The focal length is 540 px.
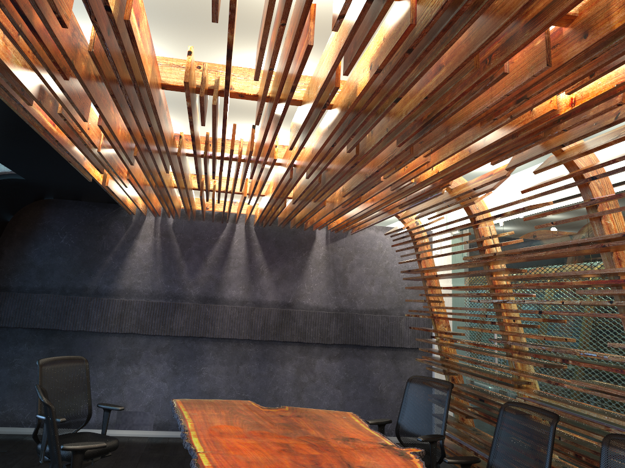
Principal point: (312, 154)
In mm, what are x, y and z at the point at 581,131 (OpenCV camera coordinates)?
(1602, -130, 3181)

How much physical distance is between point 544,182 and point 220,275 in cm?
522

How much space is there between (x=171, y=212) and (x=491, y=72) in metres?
5.64

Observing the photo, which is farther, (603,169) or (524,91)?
(603,169)

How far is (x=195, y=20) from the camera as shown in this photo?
3.46 meters

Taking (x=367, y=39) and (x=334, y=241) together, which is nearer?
(x=367, y=39)

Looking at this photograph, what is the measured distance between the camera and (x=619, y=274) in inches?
133

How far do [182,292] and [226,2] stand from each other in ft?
18.0

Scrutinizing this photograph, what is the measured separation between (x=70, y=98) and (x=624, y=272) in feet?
11.4

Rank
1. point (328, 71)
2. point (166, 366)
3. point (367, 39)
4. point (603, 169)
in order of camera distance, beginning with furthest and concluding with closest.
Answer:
point (166, 366) → point (603, 169) → point (328, 71) → point (367, 39)

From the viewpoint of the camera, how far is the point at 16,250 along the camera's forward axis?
7419 mm

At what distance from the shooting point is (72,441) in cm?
461

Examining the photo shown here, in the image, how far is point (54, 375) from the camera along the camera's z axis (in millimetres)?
4862

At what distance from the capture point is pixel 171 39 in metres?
3.73

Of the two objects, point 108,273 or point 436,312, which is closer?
point 436,312

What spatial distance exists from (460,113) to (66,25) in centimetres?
214

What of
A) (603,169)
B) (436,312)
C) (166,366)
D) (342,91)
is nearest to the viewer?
(342,91)

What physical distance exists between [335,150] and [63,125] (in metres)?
1.92

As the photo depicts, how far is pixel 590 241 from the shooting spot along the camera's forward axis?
3.46 metres

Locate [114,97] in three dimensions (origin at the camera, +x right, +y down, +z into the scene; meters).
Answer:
(-1.13, -0.32, 3.05)

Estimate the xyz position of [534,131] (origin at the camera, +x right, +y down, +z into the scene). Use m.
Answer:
(1.35, -0.14, 3.24)

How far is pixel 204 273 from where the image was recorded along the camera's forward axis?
25.5 feet

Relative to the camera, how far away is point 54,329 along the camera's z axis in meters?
7.25
